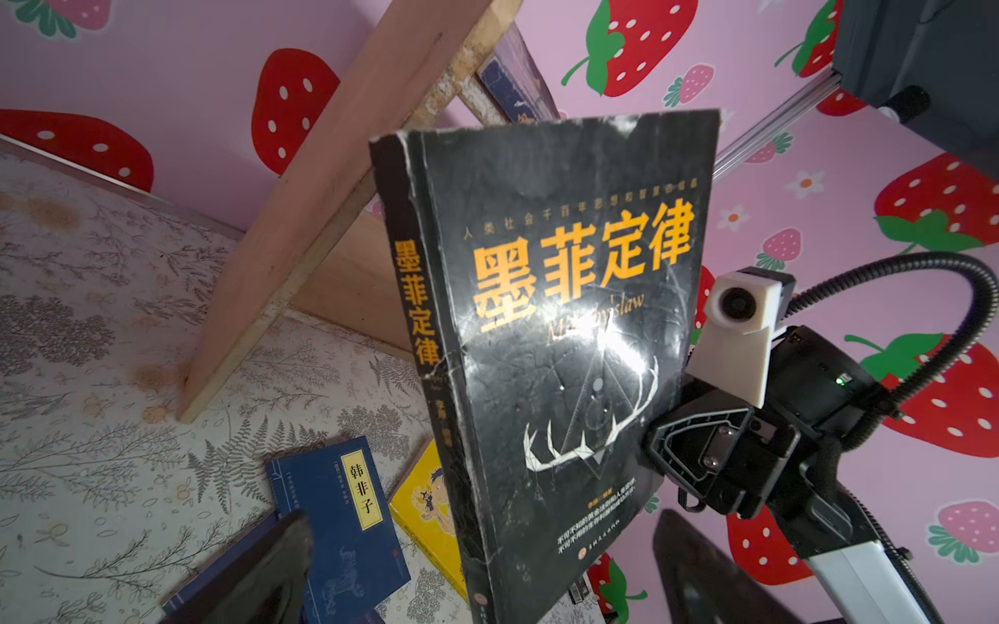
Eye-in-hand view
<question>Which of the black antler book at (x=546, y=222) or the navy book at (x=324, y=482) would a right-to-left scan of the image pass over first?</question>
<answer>The black antler book.</answer>
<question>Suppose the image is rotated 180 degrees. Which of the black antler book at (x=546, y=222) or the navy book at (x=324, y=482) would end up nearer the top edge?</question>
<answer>The navy book.</answer>
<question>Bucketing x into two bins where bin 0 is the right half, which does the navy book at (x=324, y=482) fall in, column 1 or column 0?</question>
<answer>Column 1.</answer>
